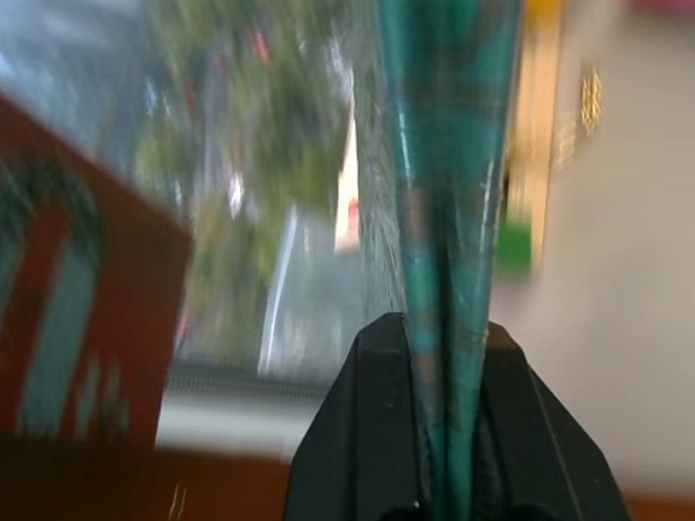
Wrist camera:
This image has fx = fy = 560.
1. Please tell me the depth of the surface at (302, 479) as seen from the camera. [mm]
60
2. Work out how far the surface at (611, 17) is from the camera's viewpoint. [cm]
42.7
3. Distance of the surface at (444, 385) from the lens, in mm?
67
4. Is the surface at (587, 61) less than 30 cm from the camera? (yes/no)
no
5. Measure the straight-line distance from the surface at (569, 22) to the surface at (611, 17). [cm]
4.7
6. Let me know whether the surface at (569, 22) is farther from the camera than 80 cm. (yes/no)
no
